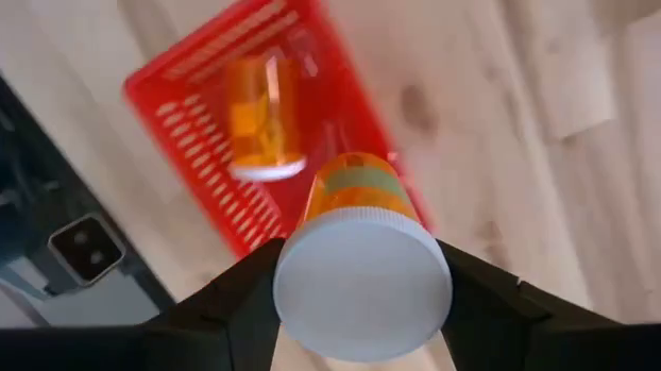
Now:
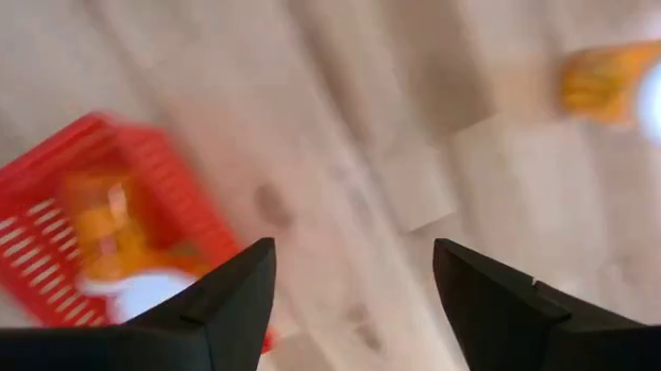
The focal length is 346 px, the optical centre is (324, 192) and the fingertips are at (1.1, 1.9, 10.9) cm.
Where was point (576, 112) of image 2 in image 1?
out of view
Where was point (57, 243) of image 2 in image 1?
[207, 136]
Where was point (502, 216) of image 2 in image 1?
out of view
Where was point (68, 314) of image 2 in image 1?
[221, 200]
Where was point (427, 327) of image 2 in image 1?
[563, 250]
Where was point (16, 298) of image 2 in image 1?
[183, 175]
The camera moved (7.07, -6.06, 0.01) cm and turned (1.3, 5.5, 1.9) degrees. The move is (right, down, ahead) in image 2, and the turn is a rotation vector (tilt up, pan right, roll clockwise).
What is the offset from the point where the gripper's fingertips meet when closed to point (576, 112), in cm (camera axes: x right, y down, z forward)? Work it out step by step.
In image 1: out of view, so can't triangulate
Estimated depth ≈ 20.1 cm
Right of the camera ≈ 14.8 cm
Down from the camera ≈ -4.7 cm
Offset = (right, down, depth) - fingertips = (14.8, -4.7, 20.1) - (1.1, 1.9, 10.9) = (13.7, -6.6, 9.2) cm
Would closing now pinch that exact spot? no
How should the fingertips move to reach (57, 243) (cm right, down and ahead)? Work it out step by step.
In image 1: (207, 136)
Lens distortion: small
Corrected for the turn = (207, 136) rotated by (-1.3, -5.5, -1.9) degrees = (167, 147)
Parallax in x = 167 - 57 = 110 px
Pixels from centre = 167 - 324 = -157 px
Depth = (focal length × move right - pixels from centre × move ahead) / parallax = (346 × 7.07 - (-157) × 0.01) / 110 = (2446.22 - (-1.57)) / 110 = 2447.79 / 110 = 22.3 cm
Right of the camera ≈ -17.5 cm
Down from the camera ≈ 3.3 cm
Offset = (right, down, depth) - fingertips = (-17.5, 3.3, 22.3) - (1.1, 1.9, 10.9) = (-18.6, 1.4, 11.4) cm
Would closing now pinch that exact spot? no
